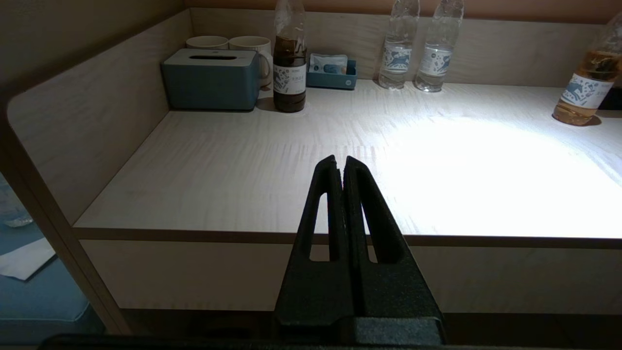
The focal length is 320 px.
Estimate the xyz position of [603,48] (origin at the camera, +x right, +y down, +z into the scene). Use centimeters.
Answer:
(52.9, -23.7, 56.6)

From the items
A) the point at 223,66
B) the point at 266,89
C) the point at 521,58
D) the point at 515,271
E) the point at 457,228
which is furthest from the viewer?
the point at 521,58

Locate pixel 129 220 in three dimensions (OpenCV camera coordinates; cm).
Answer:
(-22.3, 5.1, 38.7)

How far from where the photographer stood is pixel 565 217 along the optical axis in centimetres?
41.3

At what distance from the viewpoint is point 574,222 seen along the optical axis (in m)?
0.405

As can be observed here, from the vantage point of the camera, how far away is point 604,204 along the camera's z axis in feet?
1.431

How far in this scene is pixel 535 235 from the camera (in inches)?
15.17

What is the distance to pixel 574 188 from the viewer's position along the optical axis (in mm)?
465

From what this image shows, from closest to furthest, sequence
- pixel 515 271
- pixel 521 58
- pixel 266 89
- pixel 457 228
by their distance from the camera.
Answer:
pixel 457 228 < pixel 515 271 < pixel 266 89 < pixel 521 58

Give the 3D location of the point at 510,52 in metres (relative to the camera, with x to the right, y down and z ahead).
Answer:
(0.491, -0.312, 0.768)

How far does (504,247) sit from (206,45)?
676mm

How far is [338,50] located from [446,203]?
49.7 centimetres

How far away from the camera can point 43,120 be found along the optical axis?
330 mm

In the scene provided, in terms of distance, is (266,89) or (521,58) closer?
(266,89)

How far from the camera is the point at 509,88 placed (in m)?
0.798

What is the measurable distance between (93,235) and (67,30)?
0.248 meters

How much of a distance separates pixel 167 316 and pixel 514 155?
2.076 feet

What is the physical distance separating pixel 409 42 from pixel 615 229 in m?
0.508

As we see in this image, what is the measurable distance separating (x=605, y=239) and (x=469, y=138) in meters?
0.253

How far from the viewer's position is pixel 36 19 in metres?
0.333

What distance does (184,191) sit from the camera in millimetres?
434

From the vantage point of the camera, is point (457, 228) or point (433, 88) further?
point (433, 88)

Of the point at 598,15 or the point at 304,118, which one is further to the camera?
the point at 598,15
